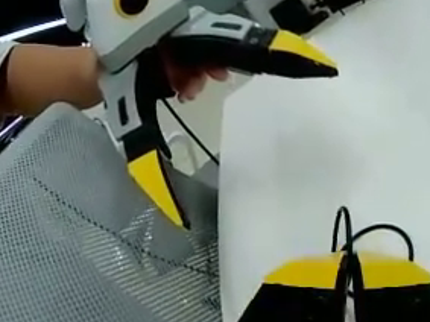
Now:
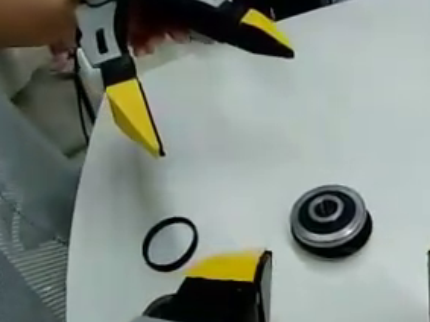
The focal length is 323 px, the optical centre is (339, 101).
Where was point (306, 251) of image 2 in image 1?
out of view
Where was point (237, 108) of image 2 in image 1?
[398, 80]
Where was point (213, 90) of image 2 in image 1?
[357, 68]
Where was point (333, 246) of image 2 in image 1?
out of view
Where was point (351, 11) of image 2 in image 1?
out of view
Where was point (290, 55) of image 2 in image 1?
moved
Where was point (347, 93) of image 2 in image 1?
out of view
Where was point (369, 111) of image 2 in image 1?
out of view
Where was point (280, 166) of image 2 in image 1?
out of view
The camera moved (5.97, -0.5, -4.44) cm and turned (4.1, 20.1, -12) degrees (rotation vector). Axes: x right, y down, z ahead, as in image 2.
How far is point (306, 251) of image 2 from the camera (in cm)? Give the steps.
In image 1: out of view, so can't triangulate
Estimated depth ≈ 16.5 cm
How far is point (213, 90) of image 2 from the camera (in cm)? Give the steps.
In image 1: (357, 68)
Lens distortion: too large to triangulate
Estimated depth ≈ 37.7 cm
